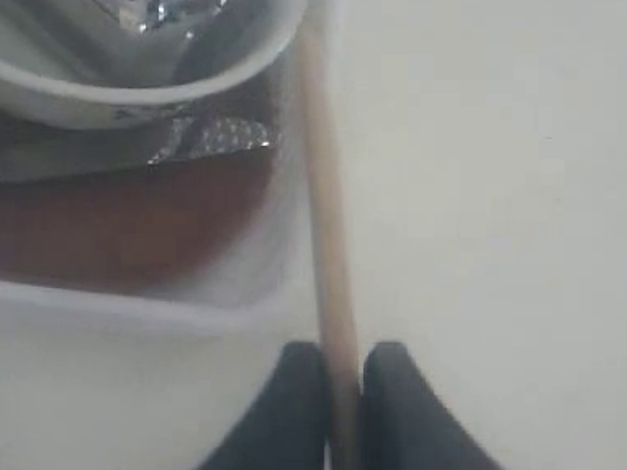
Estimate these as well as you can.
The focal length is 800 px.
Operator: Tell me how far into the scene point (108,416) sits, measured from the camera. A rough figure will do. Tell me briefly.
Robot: 27 cm.
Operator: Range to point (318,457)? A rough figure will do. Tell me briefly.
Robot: 8 cm or so.
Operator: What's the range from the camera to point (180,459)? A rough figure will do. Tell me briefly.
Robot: Estimated at 27 cm.
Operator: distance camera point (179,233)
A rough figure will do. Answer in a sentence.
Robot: Point (179,233) sits about 27 cm away.
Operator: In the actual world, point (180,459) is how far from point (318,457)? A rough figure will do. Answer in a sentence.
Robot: That's roughly 20 cm.
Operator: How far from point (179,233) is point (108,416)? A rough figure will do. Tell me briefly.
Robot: Around 6 cm, point to point.
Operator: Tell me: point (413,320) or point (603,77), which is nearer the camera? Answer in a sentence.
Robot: Point (413,320) is nearer.
